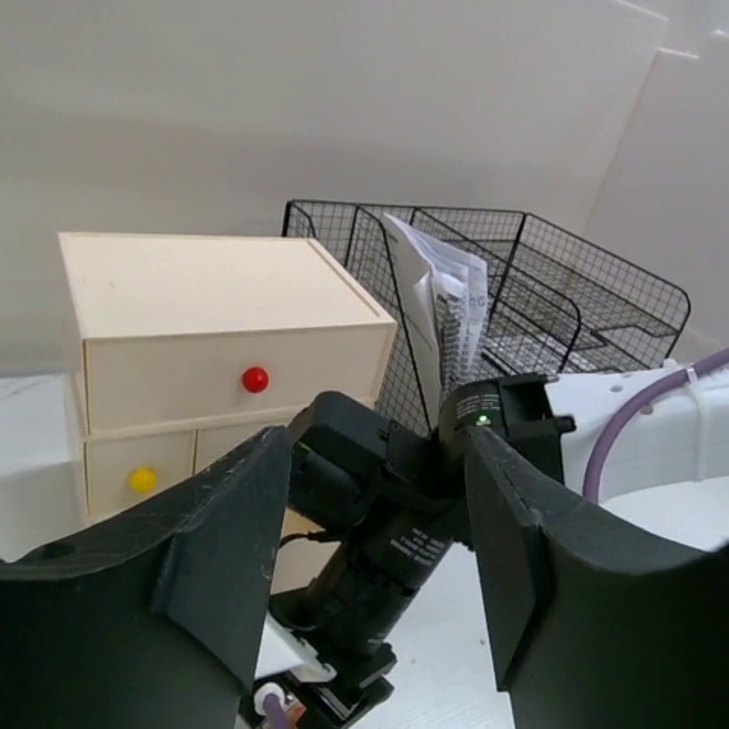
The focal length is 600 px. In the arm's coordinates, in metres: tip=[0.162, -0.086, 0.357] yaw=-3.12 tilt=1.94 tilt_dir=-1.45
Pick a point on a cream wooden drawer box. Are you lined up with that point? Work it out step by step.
Cream wooden drawer box: pixel (210, 334)
Where the gripper would land if lowered vertically: (299, 718)
Gap right in the picture ≈ -0.098 m
Gap up in the picture ≈ 0.239 m
Picture right, in the arm's axes = (cos(yaw), sin(yaw)) = (cos(-3.12), sin(-3.12)) = (-1.000, -0.022)
Picture up, in the arm's axes = (-sin(yaw), cos(yaw)) = (0.022, -1.000)
Move = gap right * picture right + gap up * picture up = -0.098 * (-1.000, -0.022) + 0.239 * (0.022, -1.000) = (0.103, -0.237) m
New position = tip + move = (0.162, -0.086) + (0.103, -0.237) = (0.265, -0.323) m
Distance to move = sqrt(0.103^2 + (-0.237)^2) = 0.258 m
Lined up (within 0.02 m)? 0.258 >= 0.02, so no
